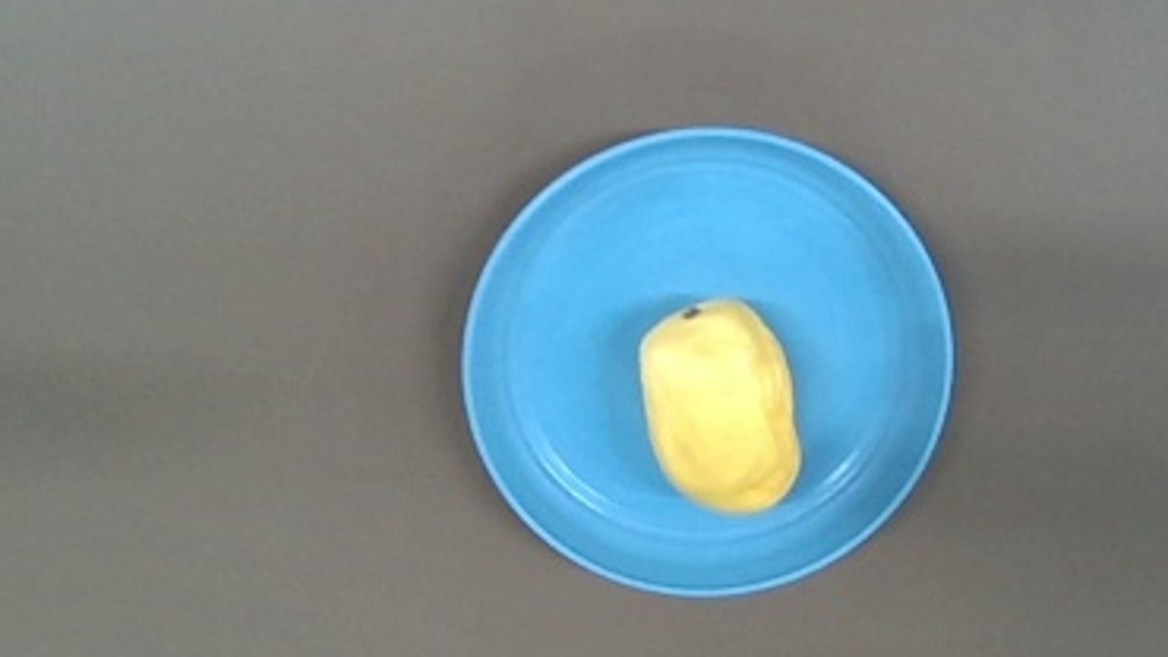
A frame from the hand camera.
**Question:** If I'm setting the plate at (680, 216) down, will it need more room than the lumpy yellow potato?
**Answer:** yes

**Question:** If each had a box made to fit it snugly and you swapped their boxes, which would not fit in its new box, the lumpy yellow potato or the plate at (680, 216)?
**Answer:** the plate

